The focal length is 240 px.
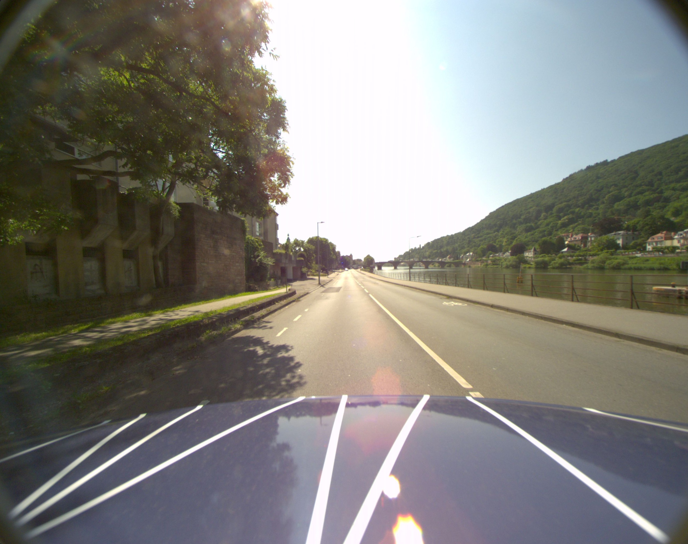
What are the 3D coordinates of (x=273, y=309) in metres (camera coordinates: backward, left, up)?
(-10.85, 3.22, -1.57)

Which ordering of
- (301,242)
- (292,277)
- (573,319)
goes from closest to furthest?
(573,319), (292,277), (301,242)

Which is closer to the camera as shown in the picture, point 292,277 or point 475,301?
point 475,301

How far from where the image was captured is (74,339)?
5519 millimetres

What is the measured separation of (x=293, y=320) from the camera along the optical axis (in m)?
8.87

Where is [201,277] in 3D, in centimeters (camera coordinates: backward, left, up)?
(-1280, 764, -15)

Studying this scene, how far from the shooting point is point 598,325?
6490 mm

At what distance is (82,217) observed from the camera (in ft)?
25.7

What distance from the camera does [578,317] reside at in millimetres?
7353

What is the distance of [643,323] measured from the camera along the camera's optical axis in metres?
6.27

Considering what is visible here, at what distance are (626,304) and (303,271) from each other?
4905 centimetres

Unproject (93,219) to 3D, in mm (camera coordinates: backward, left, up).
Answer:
(-7852, 8180, 1785)

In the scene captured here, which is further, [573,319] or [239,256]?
[239,256]

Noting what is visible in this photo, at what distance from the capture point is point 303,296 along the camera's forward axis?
54.7ft

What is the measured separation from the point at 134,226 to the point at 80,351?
644 centimetres

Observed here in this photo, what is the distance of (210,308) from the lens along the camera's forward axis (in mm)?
10285

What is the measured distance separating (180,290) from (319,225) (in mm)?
22240

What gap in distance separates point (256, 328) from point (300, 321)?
1513mm

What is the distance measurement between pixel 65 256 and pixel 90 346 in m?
4.66

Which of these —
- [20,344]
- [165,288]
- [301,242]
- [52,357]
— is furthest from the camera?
[301,242]

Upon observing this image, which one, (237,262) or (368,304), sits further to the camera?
(237,262)

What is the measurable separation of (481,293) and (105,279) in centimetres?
1780

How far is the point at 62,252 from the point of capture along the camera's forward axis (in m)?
7.40
